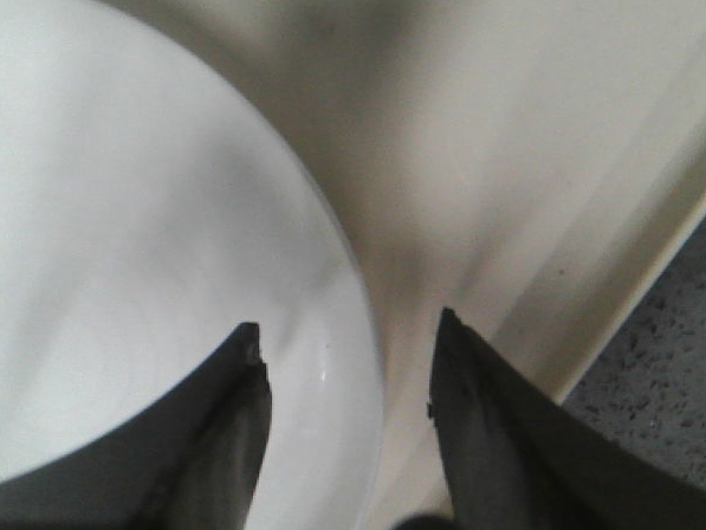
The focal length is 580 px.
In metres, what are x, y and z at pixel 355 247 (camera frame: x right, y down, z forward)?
(0.001, -0.004, 0.146)

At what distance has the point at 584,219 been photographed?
0.455 ft

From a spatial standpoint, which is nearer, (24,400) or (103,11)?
(103,11)

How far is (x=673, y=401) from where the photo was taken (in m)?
0.148

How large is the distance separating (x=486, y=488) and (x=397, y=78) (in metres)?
0.088

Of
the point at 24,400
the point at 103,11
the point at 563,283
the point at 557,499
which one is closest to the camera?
the point at 557,499

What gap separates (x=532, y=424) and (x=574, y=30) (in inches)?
3.57

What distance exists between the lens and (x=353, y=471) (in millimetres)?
155

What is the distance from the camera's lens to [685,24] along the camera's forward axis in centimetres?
12.6

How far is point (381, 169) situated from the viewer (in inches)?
5.52

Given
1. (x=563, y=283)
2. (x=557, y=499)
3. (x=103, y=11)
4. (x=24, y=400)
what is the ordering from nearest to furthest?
(x=557, y=499), (x=103, y=11), (x=563, y=283), (x=24, y=400)

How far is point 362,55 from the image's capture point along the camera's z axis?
132 mm

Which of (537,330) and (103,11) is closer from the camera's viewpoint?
(103,11)

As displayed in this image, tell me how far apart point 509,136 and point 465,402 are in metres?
0.065

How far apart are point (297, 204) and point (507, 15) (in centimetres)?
6.5

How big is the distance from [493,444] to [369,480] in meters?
0.072

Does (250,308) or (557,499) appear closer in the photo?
(557,499)

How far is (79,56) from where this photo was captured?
128 mm

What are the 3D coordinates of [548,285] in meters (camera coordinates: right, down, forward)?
(0.048, 0.005, 0.144)

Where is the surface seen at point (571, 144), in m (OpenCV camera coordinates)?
(0.051, -0.028, 0.135)

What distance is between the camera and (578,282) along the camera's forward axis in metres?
0.142

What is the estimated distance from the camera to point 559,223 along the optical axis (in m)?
0.140

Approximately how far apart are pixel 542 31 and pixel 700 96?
3.8 cm
